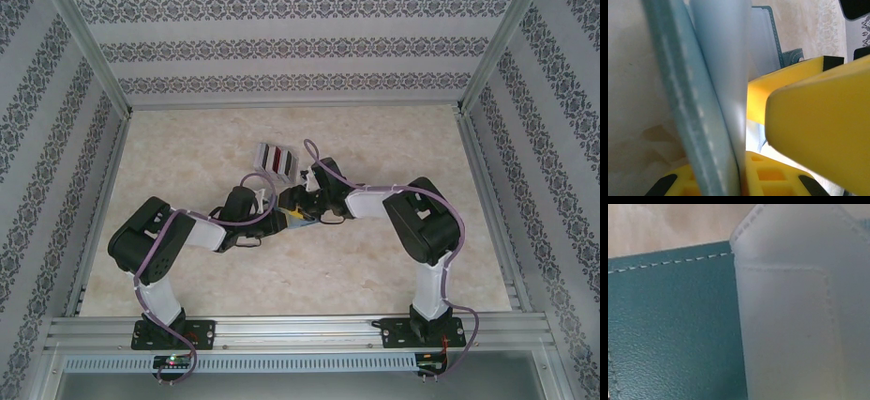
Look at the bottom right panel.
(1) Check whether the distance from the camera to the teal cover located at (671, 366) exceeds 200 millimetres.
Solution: No
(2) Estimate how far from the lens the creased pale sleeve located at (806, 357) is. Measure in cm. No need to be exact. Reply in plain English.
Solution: Along the camera's viewing axis, the creased pale sleeve located at (806, 357) is 9 centimetres out.
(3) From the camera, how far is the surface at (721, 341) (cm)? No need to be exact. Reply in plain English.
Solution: The distance between the lens and the surface at (721, 341) is 10 centimetres.
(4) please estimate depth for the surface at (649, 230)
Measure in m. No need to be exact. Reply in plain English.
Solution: The surface at (649, 230) lies at roughly 0.21 metres from the camera.
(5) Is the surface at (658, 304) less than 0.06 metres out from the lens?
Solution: No
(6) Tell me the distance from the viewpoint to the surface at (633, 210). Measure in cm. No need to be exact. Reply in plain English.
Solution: The distance between the lens and the surface at (633, 210) is 23 centimetres.
